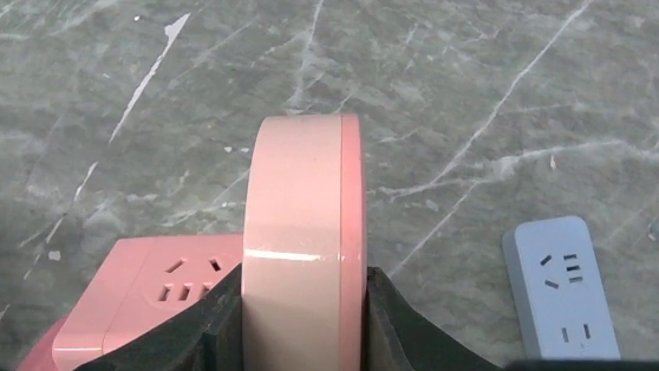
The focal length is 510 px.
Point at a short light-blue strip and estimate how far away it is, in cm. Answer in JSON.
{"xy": [563, 303], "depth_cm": 28.4}
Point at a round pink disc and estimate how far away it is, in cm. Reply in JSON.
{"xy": [305, 202], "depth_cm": 12.2}
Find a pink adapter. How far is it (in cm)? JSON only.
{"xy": [164, 282], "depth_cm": 16.5}
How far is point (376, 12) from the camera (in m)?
0.346
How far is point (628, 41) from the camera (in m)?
0.348
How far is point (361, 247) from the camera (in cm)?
11.9
